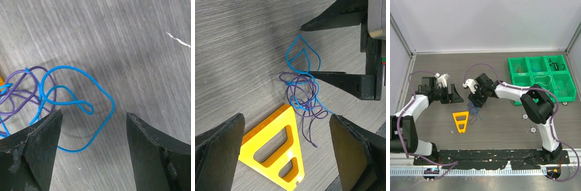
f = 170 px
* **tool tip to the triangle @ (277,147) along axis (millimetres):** 23
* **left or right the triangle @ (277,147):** left
